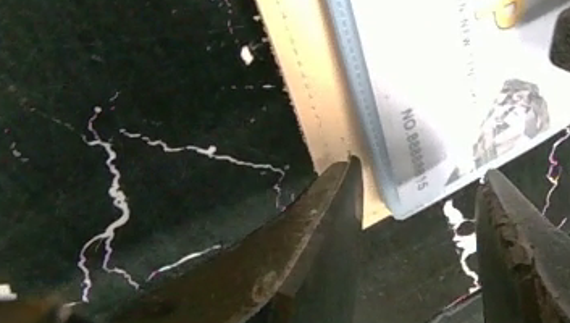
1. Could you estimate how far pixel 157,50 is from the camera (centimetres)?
Maybe 13.1 cm.
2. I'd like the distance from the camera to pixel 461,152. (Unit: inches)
Around 6.3 in.
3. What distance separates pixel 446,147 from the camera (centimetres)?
Looks like 15.8 cm.
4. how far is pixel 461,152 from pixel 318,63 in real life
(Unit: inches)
Somewhere around 1.8 in.
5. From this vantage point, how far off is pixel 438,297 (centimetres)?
About 20.9 cm.
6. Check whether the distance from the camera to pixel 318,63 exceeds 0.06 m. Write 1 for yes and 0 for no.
1
